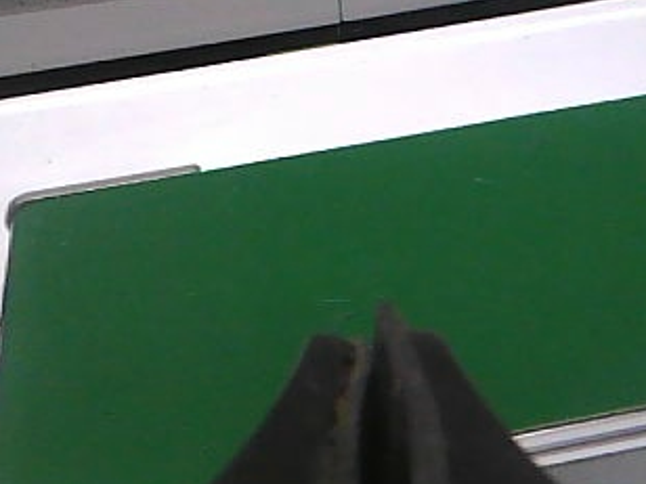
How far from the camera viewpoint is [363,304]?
1.220 feet

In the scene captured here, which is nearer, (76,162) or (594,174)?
(594,174)

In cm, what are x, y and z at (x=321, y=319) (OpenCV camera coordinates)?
(0.0, 2.7, 36.9)

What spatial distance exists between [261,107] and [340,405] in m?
0.472

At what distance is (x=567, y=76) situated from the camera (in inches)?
21.89

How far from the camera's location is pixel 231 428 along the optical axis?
34.2 cm

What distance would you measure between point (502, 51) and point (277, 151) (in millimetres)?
146

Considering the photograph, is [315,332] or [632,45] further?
[632,45]

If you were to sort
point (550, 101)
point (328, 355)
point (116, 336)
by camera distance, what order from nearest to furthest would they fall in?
1. point (328, 355)
2. point (116, 336)
3. point (550, 101)

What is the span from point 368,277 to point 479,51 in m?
0.244

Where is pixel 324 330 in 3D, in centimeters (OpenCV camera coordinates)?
(0.0, 3.1, 36.7)

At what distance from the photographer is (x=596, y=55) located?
566mm

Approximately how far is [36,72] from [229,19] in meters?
0.114

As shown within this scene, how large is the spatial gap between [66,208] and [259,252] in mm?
85

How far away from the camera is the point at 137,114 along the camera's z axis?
1.864 ft

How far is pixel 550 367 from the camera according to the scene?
0.344 m

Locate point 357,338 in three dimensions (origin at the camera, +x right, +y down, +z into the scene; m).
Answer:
(0.012, 0.033, 0.359)

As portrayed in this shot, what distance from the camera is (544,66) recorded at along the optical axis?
1.849 ft

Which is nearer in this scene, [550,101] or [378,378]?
[378,378]

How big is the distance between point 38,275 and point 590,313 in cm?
20.4

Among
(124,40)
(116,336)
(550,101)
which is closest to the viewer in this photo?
(116,336)

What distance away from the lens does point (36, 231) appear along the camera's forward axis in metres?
0.413

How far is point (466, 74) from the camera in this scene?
22.28 inches
